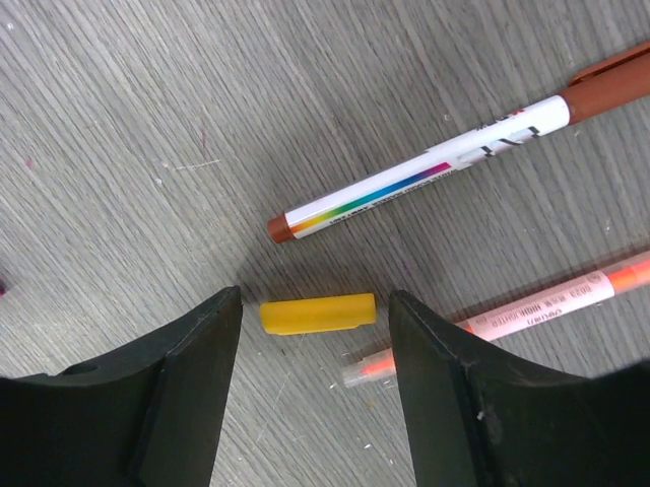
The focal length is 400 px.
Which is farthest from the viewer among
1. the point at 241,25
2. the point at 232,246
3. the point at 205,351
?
the point at 232,246

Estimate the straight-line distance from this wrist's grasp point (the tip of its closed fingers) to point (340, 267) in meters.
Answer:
0.015

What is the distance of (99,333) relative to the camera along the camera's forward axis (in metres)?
0.164

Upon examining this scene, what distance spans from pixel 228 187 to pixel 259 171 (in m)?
0.013

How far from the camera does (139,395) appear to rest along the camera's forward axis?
6.4 centimetres

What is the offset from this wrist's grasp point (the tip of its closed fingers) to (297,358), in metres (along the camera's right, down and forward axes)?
(-0.007, 0.027, 0.012)

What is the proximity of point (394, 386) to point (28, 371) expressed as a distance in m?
0.158

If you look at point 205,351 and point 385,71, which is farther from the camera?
point 385,71

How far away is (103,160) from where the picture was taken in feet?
0.462

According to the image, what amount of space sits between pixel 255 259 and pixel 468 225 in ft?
0.256

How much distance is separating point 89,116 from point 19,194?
0.042 m

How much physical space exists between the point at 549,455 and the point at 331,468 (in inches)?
5.91

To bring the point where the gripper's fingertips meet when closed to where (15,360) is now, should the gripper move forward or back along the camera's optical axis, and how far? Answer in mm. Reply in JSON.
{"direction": "forward", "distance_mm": 21}

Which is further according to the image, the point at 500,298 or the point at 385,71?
the point at 500,298

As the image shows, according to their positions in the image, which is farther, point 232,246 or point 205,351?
point 232,246

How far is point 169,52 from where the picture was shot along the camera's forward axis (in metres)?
0.128

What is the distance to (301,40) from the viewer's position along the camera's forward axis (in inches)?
4.91

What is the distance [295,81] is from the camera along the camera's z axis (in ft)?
0.422

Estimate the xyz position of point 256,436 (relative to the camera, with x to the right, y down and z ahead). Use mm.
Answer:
(-28, 84, 176)

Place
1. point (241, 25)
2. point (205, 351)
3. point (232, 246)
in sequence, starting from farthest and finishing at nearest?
point (232, 246) > point (241, 25) > point (205, 351)

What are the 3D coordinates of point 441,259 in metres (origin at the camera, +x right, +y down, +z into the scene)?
(0.044, 0.004, 0.145)

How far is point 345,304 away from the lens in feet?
0.474

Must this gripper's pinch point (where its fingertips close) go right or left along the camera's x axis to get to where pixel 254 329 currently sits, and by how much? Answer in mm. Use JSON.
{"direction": "left", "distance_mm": 24}

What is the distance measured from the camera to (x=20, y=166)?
14.3 centimetres

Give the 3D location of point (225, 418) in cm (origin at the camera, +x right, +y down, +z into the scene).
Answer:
(-4.1, 7.5, 17.4)

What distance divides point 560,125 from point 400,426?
0.426 feet

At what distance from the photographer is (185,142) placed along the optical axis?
13.7 cm
